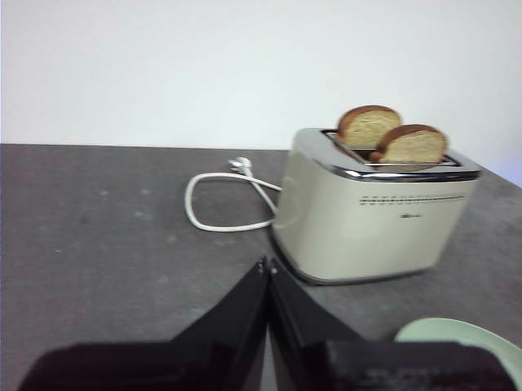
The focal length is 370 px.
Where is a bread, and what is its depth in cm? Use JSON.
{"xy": [416, 142], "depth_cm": 45.3}
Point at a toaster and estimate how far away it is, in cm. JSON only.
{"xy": [356, 220], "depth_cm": 44.5}
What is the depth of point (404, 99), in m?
1.008
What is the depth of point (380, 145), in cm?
45.2
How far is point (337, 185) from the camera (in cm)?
42.4
